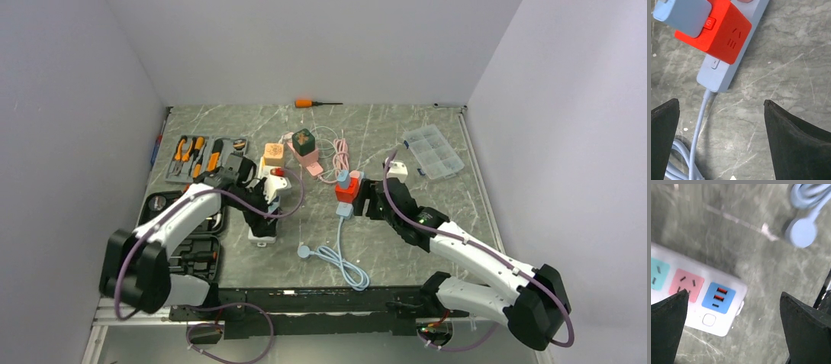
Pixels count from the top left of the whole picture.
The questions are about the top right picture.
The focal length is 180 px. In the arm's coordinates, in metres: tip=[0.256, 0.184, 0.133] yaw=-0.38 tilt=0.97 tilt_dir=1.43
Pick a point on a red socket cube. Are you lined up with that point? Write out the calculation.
Red socket cube: pixel (723, 29)
Going straight down, the gripper lands at: (752, 97)
Gap right in the image ≈ -0.011 m
Gap up in the image ≈ 0.074 m
Image right, in the arm's axes = (cos(yaw), sin(yaw)) = (cos(-0.38), sin(-0.38)) = (0.929, -0.371)
Image up, in the arm's axes = (-sin(yaw), cos(yaw)) = (0.371, 0.929)
Move = gap right · image right + gap up · image up = -0.011 · (0.929, -0.371) + 0.074 · (0.371, 0.929) = (0.017, 0.073) m
New position = tip + move = (0.256, 0.184) + (0.017, 0.073) = (0.273, 0.257) m
Distance to move = √(0.017² + 0.073²) = 0.075 m
Lined up (within 0.02 m)? 0.075 ≥ 0.02, so no
